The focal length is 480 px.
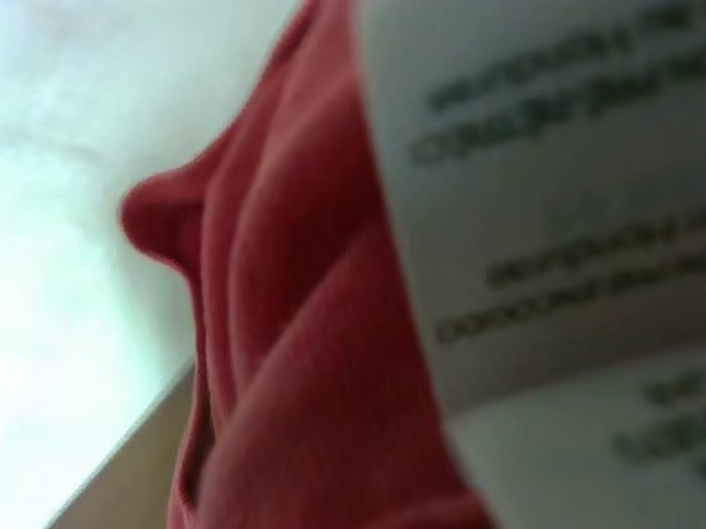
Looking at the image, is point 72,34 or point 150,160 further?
point 150,160

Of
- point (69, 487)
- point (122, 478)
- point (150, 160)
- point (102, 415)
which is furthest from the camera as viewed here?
point (69, 487)

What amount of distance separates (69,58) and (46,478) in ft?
1.30

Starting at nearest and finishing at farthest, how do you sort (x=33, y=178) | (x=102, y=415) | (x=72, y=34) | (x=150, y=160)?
(x=72, y=34), (x=33, y=178), (x=150, y=160), (x=102, y=415)

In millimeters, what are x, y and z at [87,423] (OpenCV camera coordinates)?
(-217, 131, 383)

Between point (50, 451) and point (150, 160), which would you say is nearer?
point (150, 160)

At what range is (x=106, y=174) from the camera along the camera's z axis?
22.5cm

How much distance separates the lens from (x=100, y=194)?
232 mm

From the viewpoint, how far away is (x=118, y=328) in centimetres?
31.5

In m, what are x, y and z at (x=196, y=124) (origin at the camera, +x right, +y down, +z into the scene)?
(-0.077, -0.069, 0.231)

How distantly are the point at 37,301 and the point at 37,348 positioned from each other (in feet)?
0.15

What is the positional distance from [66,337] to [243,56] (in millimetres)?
208

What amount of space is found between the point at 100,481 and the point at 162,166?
347mm

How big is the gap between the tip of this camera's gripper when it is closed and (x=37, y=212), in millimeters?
202

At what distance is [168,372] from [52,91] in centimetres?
26.1

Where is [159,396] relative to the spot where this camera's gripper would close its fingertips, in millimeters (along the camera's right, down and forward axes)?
(-164, 78, 310)

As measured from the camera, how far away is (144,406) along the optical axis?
1.349ft

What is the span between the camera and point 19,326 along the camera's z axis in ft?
0.88

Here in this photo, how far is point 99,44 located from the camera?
0.595ft

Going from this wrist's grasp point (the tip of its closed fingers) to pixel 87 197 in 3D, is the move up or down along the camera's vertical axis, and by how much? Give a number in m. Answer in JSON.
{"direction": "up", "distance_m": 0.067}

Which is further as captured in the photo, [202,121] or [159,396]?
[159,396]

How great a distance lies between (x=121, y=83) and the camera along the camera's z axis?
197 millimetres

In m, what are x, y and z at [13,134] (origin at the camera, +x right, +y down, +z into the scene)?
(-0.138, -0.053, 0.190)

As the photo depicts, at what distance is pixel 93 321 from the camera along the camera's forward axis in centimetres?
29.8

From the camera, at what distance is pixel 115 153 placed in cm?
22.0
